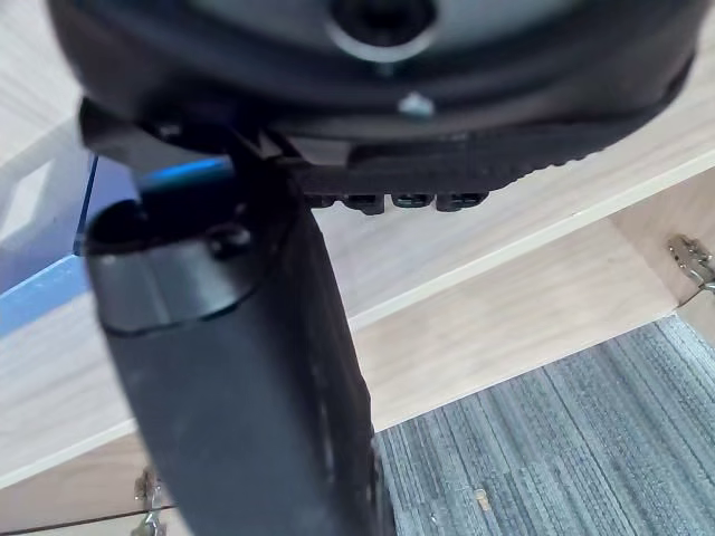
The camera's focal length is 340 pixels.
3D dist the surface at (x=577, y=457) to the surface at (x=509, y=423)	4.0 inches
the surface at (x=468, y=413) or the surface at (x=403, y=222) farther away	the surface at (x=468, y=413)
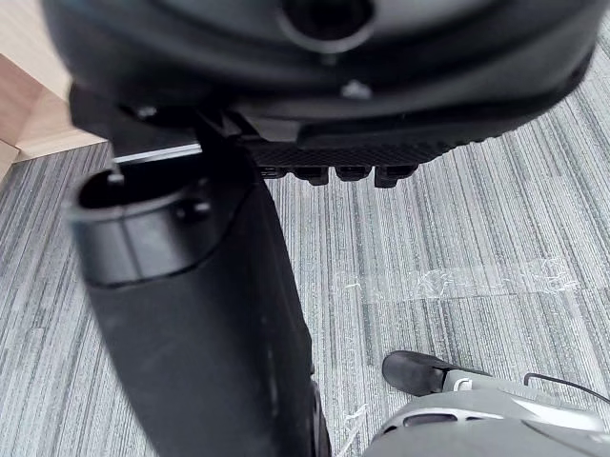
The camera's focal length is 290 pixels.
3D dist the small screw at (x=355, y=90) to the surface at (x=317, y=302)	25.6 inches
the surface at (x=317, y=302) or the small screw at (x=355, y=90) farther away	the surface at (x=317, y=302)
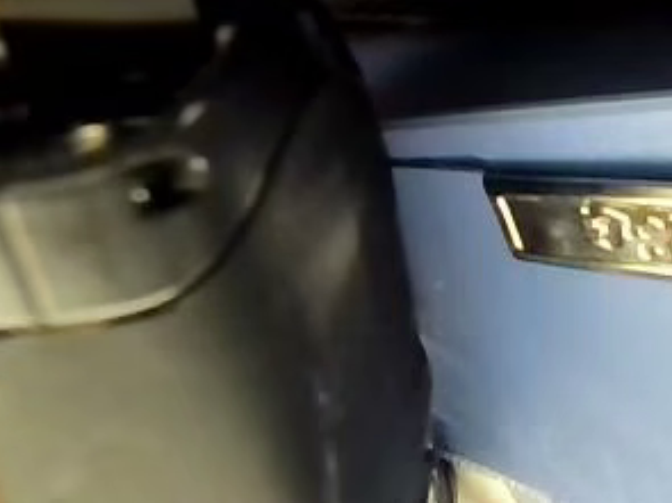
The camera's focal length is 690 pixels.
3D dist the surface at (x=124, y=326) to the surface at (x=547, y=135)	1.6 inches
